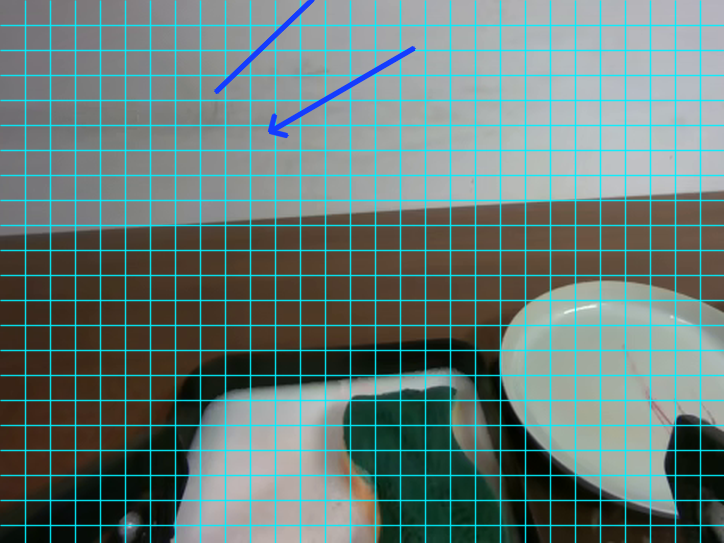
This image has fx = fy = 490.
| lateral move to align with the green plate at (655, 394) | Right 150 millimeters. |
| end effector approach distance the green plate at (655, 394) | 185 millimeters. |
